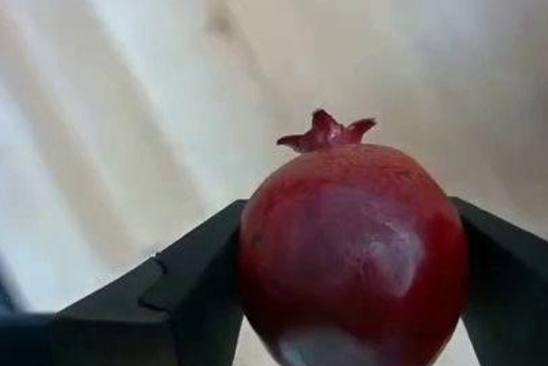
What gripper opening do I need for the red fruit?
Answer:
~44 mm.
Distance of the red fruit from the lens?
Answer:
~74 mm.
